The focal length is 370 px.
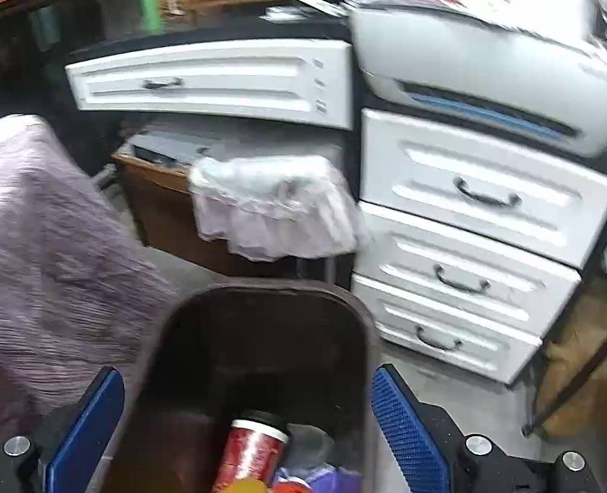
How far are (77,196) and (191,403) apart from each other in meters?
0.250

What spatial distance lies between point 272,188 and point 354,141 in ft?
0.575

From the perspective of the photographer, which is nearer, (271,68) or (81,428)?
(81,428)

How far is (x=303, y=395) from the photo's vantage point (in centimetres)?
42.8

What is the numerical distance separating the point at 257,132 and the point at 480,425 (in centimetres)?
84.9

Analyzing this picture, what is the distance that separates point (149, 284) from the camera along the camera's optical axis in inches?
15.26

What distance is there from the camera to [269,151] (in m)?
0.737

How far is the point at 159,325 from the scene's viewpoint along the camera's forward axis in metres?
0.319

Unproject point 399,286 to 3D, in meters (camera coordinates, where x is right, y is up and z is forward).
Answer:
(0.194, -0.077, 0.727)

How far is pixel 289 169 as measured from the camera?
0.656 m

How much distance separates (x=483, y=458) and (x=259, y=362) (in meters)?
0.361

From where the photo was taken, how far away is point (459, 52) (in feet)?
1.291

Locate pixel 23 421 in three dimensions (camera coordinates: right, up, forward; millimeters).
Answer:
(-204, -130, 196)

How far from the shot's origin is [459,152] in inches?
20.26

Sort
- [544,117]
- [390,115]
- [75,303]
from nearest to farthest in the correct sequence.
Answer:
[75,303], [544,117], [390,115]

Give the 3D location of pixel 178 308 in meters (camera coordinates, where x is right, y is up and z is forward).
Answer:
(-0.118, -0.058, 0.336)

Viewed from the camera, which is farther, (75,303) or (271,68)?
(271,68)

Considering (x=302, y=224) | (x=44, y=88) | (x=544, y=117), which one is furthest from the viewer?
(x=44, y=88)

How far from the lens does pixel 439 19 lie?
375mm

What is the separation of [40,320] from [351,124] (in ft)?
1.684

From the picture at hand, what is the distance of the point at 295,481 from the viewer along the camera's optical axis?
37.7 cm

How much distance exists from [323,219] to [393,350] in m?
0.430

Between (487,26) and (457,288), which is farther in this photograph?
(457,288)
